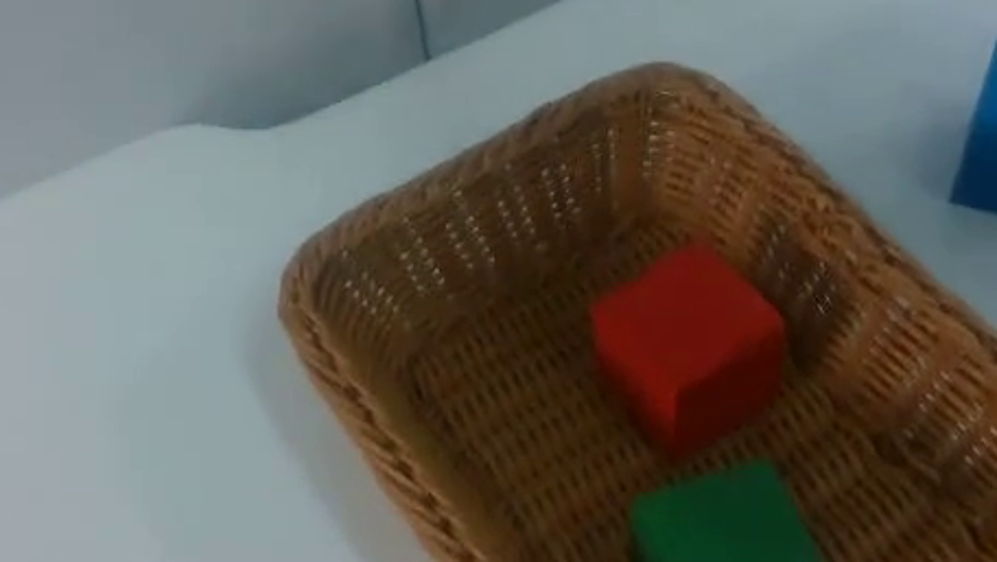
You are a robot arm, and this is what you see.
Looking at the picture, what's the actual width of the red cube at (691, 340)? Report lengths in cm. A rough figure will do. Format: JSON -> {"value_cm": 6}
